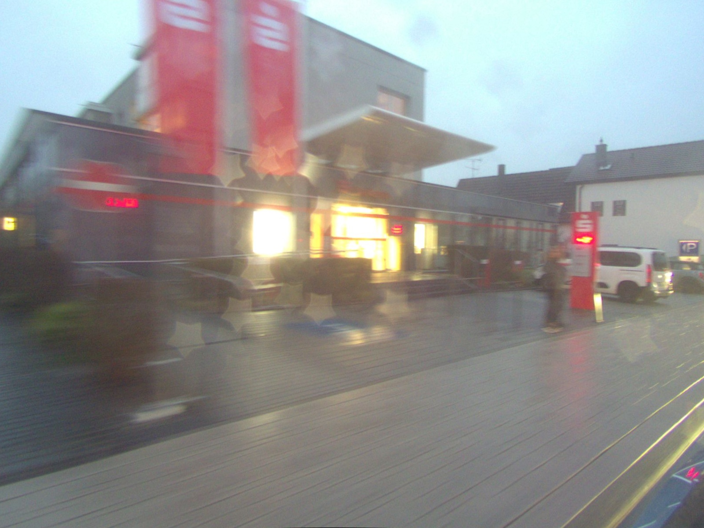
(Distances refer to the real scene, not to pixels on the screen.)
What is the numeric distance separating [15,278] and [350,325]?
20.0 feet

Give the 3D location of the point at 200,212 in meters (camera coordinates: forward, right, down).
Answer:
(11.64, -4.10, -1.35)

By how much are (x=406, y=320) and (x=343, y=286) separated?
2.94 metres

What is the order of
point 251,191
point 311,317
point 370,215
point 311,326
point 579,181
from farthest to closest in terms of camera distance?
point 579,181 → point 370,215 → point 251,191 → point 311,317 → point 311,326

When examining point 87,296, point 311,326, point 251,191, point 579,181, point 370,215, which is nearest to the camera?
point 87,296

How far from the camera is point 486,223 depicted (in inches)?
848

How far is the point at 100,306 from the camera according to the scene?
4106mm

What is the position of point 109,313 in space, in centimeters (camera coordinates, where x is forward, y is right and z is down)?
(418, -237, 46)

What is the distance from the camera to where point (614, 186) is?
28854 millimetres

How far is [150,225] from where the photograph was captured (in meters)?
10.8

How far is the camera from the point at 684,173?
26.5 m

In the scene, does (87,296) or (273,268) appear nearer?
(87,296)

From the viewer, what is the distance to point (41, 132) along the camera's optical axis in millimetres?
4778

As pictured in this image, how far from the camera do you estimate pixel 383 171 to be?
19.3 m

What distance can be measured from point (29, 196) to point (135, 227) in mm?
6148

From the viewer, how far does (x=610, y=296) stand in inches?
614

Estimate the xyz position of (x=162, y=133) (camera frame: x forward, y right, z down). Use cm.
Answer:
(354, -156, -103)

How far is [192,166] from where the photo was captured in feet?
28.7

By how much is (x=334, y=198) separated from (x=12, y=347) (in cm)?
1037

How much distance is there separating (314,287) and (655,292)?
37.0 ft

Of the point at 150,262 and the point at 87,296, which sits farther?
the point at 150,262

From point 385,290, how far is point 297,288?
2.67 metres

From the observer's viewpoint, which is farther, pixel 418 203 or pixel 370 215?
pixel 418 203
